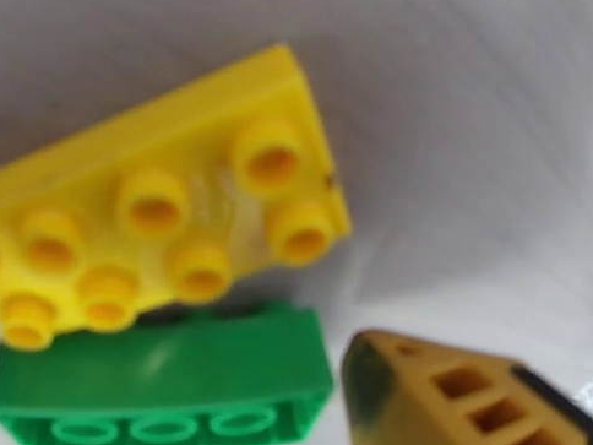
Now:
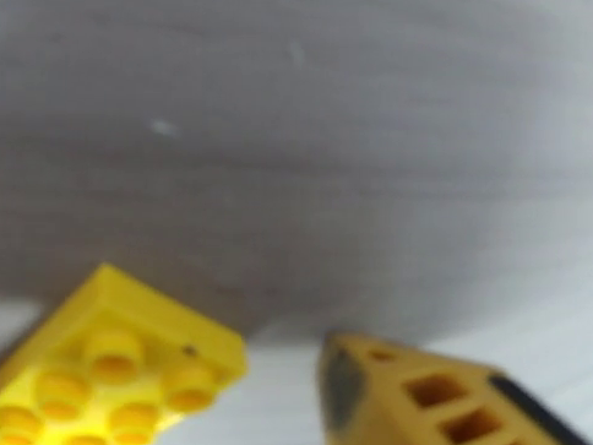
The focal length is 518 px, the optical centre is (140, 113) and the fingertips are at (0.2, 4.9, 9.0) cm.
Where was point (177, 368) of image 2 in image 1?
[302, 198]
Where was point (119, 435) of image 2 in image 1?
[176, 276]
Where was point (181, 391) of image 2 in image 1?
[295, 231]
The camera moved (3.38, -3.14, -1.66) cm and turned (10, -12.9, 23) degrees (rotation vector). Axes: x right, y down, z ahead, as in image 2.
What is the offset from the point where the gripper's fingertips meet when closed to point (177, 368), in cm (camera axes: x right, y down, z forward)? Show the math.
Same point in image 1: (302, 198)
Lens distortion: small
Corrected for the turn = (302, 198) rotated by (-10, 12.9, -23) degrees = (492, 200)
Parallax in x = 492 - 177 = 315 px
Pixels from centre = 492 - 140 = 352 px
Depth = (focal length · move right - pixels from centre · move ahead) / parallax = (518 · 3.38 - 352 · (-1.66)) / 315 = (1750.84 - (-584.32)) / 315 = 2335.16 / 315 = 7.4 cm
Right of the camera ≈ 0.6 cm
Down from the camera ≈ 4.0 cm
Offset = (right, down, depth) - fingertips = (0.6, 4.0, 7.4) - (0.2, 4.9, 9.0) = (0.4, -0.9, -1.6) cm
Would closing now pinch that exact spot? maybe
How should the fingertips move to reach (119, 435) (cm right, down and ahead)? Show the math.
Same point in image 1: (176, 276)
Lens distortion: small
Corrected for the turn = (176, 276) rotated by (-10, 12.9, -23) degrees = (392, 337)
Parallax in x = 392 - 119 = 273 px
Pixels from centre = 392 - 140 = 252 px
Depth = (focal length · move right - pixels from centre · move ahead) / parallax = (518 · 3.38 - 252 · (-1.66)) / 273 = (1750.84 - (-418.32)) / 273 = 2169.16 / 273 = 7.9 cm
Right of the camera ≈ -0.4 cm
Down from the camera ≈ 5.9 cm
Offset = (right, down, depth) - fingertips = (-0.4, 5.9, 7.9) - (0.2, 4.9, 9.0) = (-0.6, 1.0, -1.1) cm
Would closing now pinch that exact spot? yes
